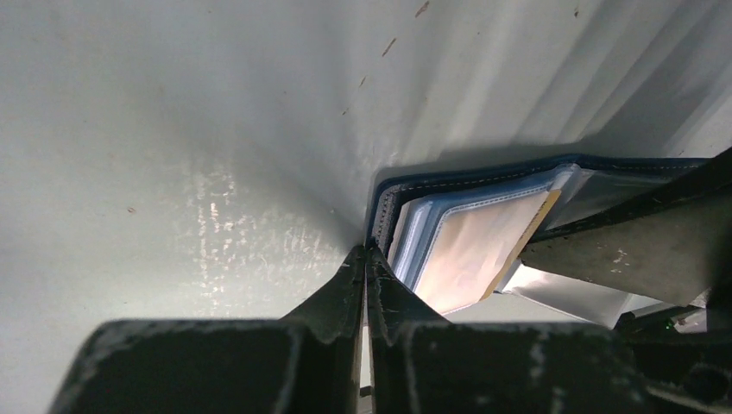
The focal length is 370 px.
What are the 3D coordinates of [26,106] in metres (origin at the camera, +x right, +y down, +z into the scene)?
(-0.068, -0.020, 0.073)

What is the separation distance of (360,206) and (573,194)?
94mm

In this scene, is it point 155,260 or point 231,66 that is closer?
point 231,66

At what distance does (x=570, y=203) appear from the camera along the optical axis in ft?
0.527

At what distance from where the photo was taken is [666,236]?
5.40 inches

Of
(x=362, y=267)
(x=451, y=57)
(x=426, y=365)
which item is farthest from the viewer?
(x=362, y=267)

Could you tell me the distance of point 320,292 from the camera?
0.311ft

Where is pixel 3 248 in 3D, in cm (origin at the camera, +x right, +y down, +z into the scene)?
(-9.4, 1.1, 9.5)

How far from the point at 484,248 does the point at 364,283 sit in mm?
73

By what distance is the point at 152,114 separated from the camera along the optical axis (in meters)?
0.082

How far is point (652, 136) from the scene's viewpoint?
0.527 feet

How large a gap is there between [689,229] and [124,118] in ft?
0.581

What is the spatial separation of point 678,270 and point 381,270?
12.3 centimetres

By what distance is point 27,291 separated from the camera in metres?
0.108

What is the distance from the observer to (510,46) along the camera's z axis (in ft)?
0.331

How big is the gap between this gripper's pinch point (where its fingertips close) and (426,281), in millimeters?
33

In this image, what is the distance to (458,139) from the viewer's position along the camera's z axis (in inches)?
4.78

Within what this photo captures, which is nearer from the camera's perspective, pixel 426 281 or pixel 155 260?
pixel 155 260

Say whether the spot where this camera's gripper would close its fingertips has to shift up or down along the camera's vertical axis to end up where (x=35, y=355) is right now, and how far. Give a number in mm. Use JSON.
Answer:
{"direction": "down", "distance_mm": 34}

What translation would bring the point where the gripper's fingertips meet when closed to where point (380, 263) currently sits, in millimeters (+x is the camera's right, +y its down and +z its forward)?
(5, -1, -31)

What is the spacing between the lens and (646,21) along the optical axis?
0.111 m

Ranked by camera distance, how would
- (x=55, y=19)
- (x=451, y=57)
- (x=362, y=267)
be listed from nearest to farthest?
(x=55, y=19) → (x=451, y=57) → (x=362, y=267)

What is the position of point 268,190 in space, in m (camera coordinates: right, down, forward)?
(-0.030, -0.005, 0.110)

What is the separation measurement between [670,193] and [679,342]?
0.057 meters

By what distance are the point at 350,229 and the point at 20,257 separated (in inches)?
3.74

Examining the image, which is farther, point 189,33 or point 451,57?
point 451,57

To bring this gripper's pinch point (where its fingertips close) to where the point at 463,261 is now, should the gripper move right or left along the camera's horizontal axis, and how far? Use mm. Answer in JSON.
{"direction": "right", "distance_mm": 43}
